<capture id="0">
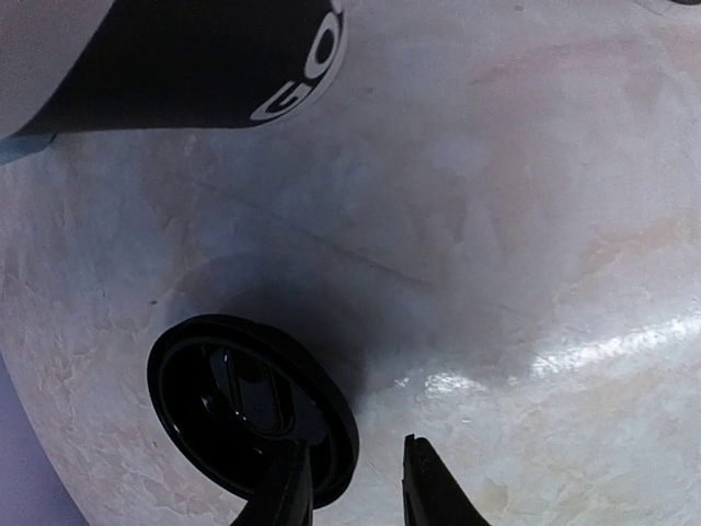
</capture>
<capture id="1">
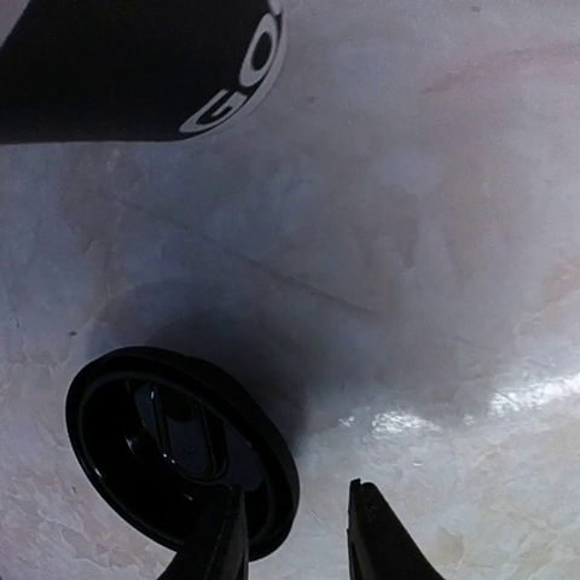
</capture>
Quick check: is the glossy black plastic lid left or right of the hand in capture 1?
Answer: Left
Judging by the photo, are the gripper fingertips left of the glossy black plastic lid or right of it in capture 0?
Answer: Right
